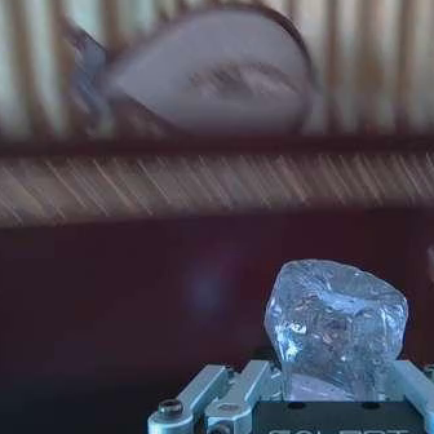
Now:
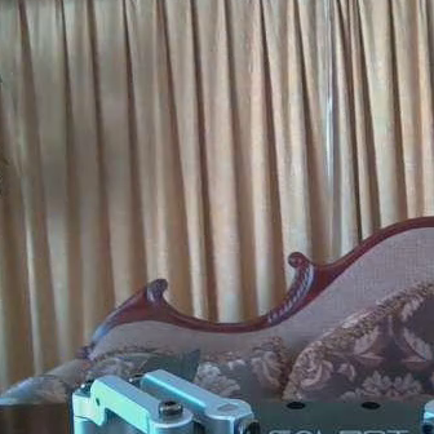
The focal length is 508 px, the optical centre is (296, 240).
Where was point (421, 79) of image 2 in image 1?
out of view
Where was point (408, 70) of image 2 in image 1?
out of view
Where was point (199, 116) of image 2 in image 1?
out of view
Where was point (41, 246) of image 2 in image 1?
out of view
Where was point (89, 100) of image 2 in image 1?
out of view
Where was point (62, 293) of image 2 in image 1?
out of view
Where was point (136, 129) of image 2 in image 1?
out of view
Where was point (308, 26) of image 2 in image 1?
out of view
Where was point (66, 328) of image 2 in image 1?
out of view
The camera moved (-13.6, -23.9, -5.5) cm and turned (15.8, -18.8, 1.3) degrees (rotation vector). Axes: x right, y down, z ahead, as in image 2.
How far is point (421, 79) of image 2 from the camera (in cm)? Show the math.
Same point in image 1: out of view, so can't triangulate
Estimated depth ≈ 246.8 cm
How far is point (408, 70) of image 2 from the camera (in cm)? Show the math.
Same point in image 1: out of view, so can't triangulate
Estimated depth ≈ 247.0 cm
